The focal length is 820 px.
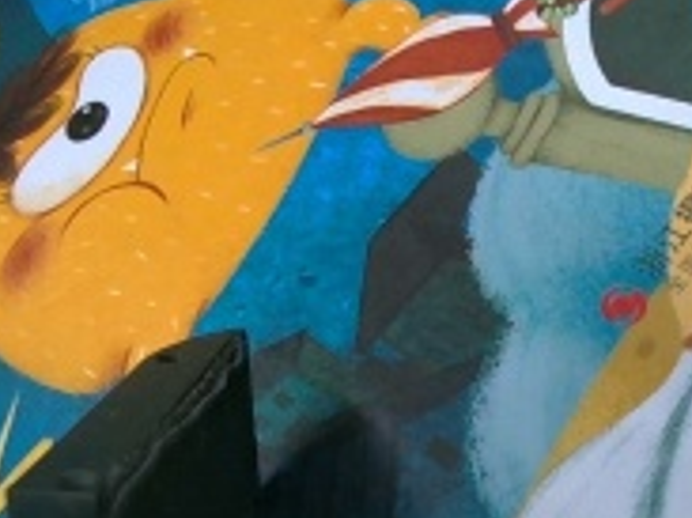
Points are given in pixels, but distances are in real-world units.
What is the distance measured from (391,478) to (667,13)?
0.079 metres

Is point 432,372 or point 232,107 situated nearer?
point 432,372

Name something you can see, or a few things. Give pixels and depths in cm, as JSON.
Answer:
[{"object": "cover", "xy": [240, 156], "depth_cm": 12.3}]

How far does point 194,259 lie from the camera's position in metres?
0.115

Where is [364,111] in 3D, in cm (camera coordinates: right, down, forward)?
(0.3, -2.0, 11.6)

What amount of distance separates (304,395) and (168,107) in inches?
2.45

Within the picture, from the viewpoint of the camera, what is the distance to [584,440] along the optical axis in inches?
3.15

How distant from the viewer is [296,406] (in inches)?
3.78

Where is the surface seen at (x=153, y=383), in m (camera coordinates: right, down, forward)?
(-0.018, 0.012, 0.082)

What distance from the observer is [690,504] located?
0.073 meters

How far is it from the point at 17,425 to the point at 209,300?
0.099ft

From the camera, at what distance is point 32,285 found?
12.8cm

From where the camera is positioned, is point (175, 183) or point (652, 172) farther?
point (175, 183)

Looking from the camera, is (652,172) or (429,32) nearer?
(652,172)

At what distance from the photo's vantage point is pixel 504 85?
10.7 cm

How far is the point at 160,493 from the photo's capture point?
0.232 feet

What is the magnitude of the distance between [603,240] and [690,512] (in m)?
0.032

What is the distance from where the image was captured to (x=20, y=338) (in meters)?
0.122
